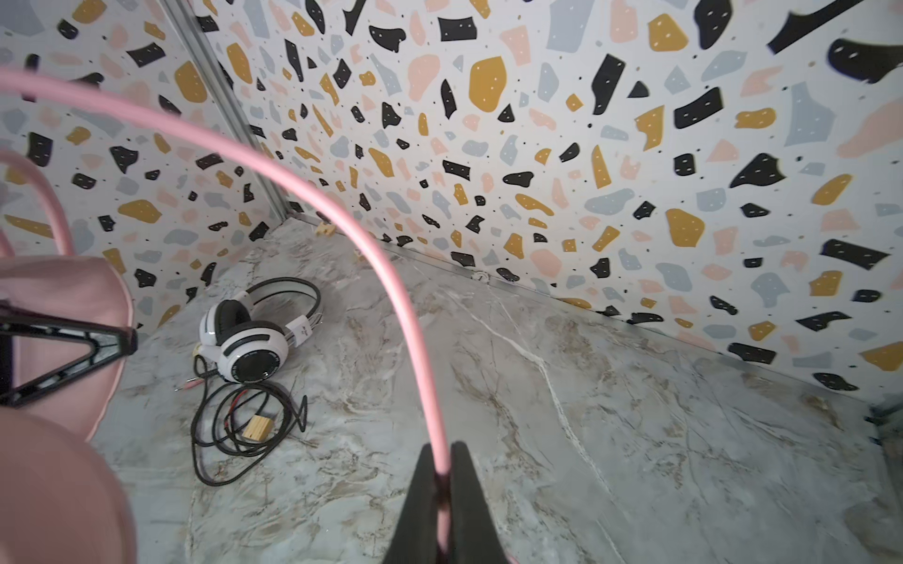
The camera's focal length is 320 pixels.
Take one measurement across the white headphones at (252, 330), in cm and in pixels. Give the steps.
Actual span ≈ 22.2 cm
Endpoints: (217, 365), (303, 280)
Apparent span = √((303 - 217)² + (365 - 280)²) = 121 px
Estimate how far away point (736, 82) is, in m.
0.317
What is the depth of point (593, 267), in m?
0.538
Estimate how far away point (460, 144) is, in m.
0.508
